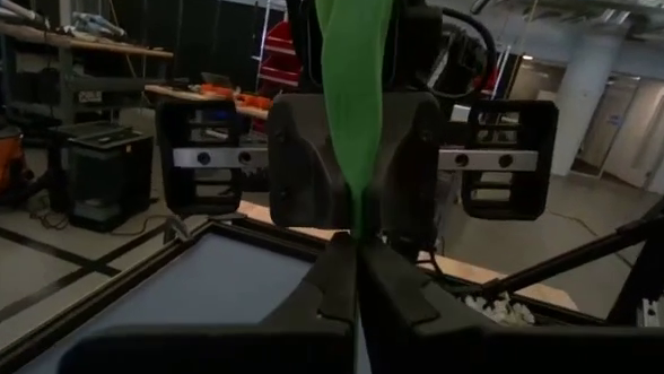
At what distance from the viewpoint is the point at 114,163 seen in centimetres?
212.2

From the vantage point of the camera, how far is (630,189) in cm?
525.1

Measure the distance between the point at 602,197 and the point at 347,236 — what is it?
6.14 metres

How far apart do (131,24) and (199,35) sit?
2.768 ft

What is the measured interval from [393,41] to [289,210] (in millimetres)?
96

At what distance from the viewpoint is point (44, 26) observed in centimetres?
307.4

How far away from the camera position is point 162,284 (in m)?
0.53

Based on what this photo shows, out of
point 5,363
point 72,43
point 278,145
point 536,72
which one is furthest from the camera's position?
point 536,72

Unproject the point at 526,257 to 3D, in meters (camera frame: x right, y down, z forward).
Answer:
(1.579, 0.569, 2.965)

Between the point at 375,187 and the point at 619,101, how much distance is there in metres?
6.28

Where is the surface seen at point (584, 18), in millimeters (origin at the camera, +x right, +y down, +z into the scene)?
(3225, -2150, 4685)

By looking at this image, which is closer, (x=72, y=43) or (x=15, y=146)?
(x=15, y=146)

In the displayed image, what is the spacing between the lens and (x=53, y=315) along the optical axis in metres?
0.42

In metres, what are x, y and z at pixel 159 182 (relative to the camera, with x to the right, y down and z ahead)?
(-1.418, -0.036, 2.981)

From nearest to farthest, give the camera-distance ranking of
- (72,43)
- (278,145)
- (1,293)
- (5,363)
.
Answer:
(278,145) < (5,363) < (1,293) < (72,43)

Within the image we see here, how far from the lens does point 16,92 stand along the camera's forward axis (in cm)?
305.4

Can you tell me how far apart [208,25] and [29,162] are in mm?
2599

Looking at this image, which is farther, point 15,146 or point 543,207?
point 15,146

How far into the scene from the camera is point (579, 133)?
198.11 inches

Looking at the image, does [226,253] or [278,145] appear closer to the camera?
[278,145]

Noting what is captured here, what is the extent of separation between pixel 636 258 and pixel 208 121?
0.67 m

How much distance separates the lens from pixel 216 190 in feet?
0.61

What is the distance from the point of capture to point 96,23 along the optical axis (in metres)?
3.63
